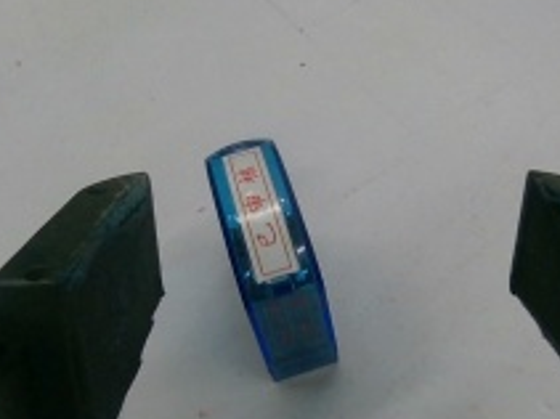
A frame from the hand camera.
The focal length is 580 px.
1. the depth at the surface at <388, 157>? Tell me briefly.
Approximately 0.21m.
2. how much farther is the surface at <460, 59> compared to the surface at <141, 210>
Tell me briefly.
The surface at <460, 59> is farther by 0.13m.
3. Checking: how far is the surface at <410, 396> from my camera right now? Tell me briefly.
About 0.17m.
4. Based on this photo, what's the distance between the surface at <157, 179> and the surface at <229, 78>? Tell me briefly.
Straight line: 0.06m.
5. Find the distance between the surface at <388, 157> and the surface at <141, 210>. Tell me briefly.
Looks like 0.13m.
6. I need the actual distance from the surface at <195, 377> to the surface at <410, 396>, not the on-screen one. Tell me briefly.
Close to 0.07m.
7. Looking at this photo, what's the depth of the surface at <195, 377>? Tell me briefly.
0.18m.
